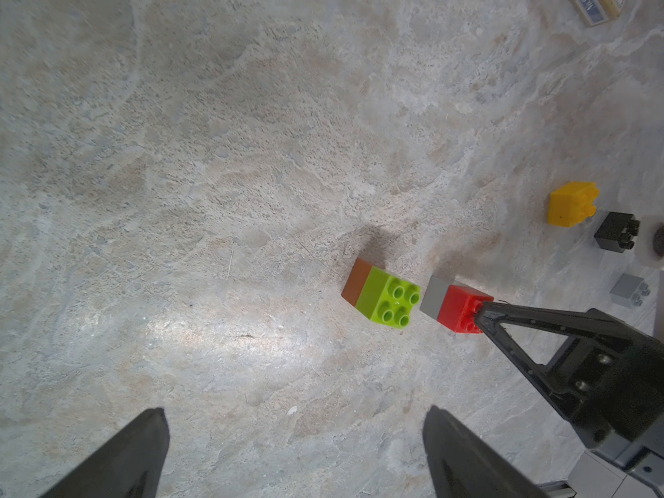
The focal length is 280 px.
Measured from the camera, the spot at pixel (476, 258) is 277 mm away.
Relative to the camera, the spot at pixel (203, 466) sits at a depth of 195 mm.
The distance from the spot at pixel (411, 62) to the spot at pixel (444, 150) is 63 mm.
The z-distance from the camera to the spot at pixel (276, 264) is 182 mm.
The spot at pixel (19, 323) sits 121 mm from the camera.
